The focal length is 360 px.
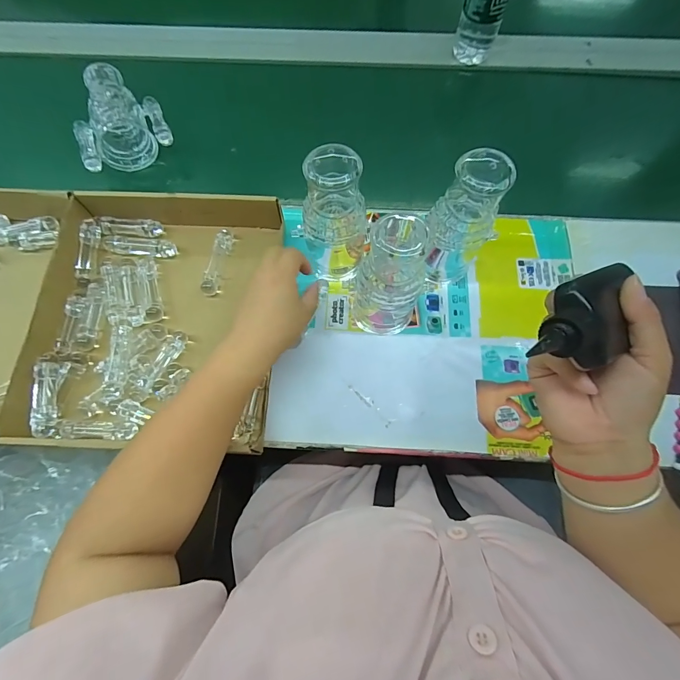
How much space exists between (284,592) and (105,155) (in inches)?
24.42

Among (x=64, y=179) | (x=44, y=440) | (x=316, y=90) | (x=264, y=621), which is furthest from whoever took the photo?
(x=64, y=179)

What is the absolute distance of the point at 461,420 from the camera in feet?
1.440

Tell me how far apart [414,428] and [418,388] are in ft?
0.160

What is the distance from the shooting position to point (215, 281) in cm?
47.4

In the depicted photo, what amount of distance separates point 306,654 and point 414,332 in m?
0.349

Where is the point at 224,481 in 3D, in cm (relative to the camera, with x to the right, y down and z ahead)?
(-22.3, 27.2, 70.0)

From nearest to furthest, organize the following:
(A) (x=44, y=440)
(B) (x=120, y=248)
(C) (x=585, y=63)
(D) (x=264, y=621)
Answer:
(D) (x=264, y=621), (A) (x=44, y=440), (B) (x=120, y=248), (C) (x=585, y=63)

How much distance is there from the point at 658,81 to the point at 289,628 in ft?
3.108

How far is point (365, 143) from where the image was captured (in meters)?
0.796

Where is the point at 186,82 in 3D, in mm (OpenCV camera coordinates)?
(-283, -474, 667)

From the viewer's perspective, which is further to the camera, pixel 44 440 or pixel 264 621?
pixel 44 440

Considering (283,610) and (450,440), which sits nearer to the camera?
(283,610)

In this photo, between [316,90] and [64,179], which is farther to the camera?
[64,179]

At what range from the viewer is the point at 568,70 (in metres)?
0.626

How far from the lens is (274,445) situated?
428mm

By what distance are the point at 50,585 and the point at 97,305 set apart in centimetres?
32.4

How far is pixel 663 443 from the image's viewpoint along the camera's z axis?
17.01 inches

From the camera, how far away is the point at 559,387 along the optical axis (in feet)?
0.852

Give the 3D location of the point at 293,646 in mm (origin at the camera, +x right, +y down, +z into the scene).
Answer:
(-25, 167, 198)

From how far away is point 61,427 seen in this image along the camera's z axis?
41.2 cm

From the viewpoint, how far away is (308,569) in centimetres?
24.6

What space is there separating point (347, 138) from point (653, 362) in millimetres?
744
